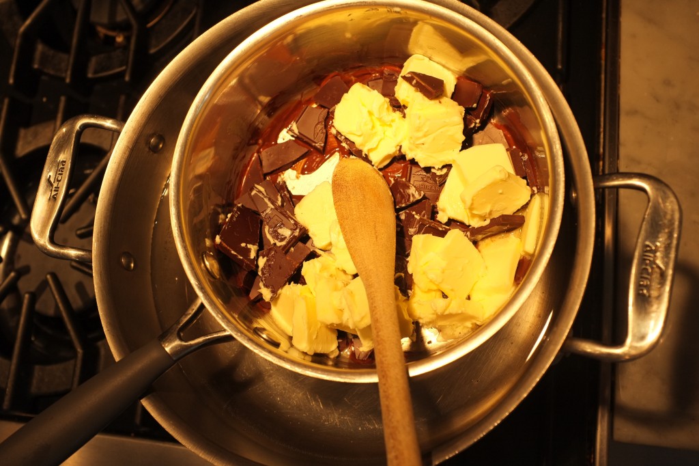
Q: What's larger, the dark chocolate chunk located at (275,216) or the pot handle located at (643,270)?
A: the pot handle
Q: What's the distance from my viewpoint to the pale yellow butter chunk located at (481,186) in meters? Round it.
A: approximately 0.34m
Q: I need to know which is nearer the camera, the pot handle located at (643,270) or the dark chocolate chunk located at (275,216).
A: the pot handle
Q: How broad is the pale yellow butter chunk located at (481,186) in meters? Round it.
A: approximately 0.05m
